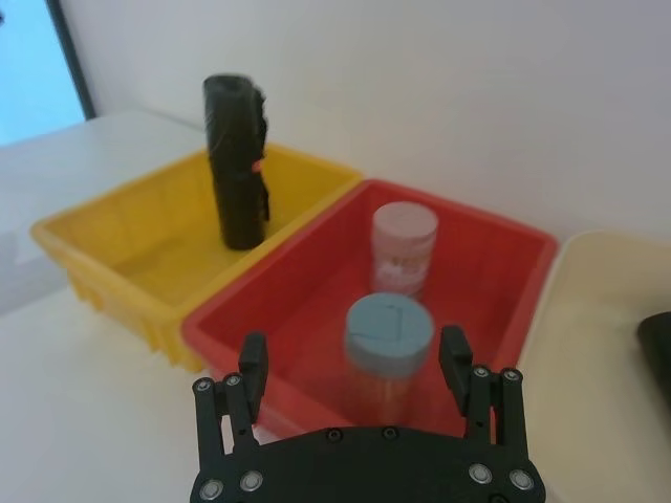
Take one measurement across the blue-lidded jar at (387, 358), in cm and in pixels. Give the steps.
Real size: about 4.3 cm
Opposite edges: (348, 358), (426, 358)
Size in the image = 426 - 348 = 78 px
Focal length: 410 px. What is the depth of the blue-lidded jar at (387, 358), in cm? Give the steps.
Distance = focal length * real size / size in the image = 410 * 4.3 / 78 = 22.6 cm
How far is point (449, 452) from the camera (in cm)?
10.4
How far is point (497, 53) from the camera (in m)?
0.367
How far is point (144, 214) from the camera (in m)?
0.408
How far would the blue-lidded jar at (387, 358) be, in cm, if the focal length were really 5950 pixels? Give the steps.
Distance = focal length * real size / size in the image = 5950 * 4.3 / 78 = 328.0 cm
